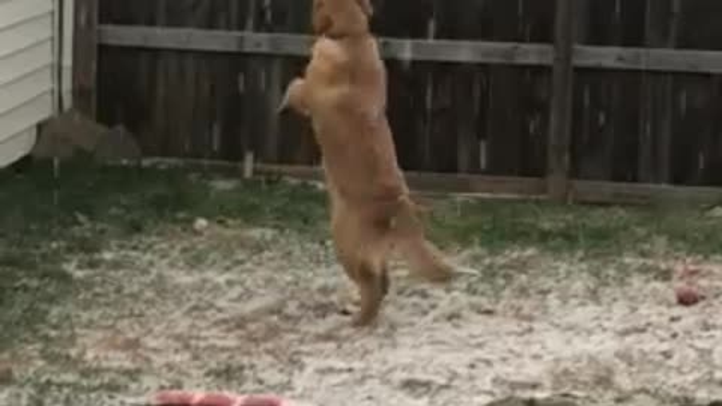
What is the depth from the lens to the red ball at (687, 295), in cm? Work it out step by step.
Edge pixels: (675, 295), (702, 295)
Real size parallel to the image plane ≈ 12.4 cm
Apparent size = 702 - 675 = 27 px
Focal length ≈ 1750 px
Distance from the camera = focal length * real size / apparent size = 1750 * 12.4 / 27 = 803.7 cm
